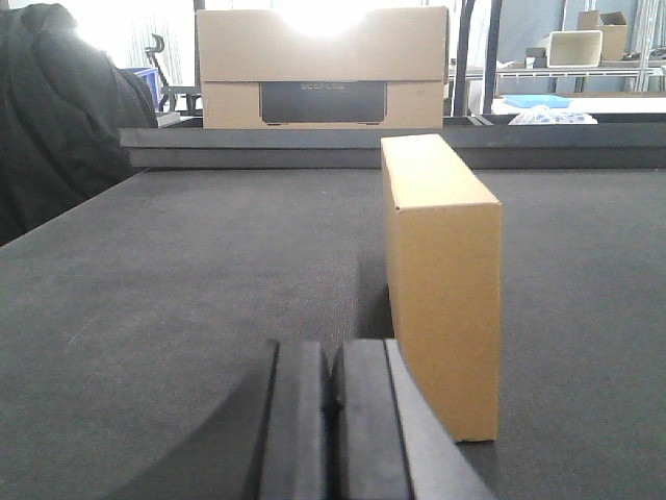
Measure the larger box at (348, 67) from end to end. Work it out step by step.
Actual span ~ 46.6 cm
Edge pixels: (202, 67), (446, 67)
Apparent span = 446 - 202 = 244 px
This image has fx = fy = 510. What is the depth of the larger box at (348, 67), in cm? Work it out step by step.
Distance = focal length * actual span / apparent span = 510 * 46.6 / 244 = 97.4 cm
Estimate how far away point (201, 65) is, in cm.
99.7
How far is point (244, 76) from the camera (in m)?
0.998
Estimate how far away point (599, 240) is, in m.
0.631
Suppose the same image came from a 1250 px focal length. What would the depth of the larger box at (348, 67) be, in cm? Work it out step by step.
Distance = focal length * actual span / apparent span = 1250 * 46.6 / 244 = 238.7 cm
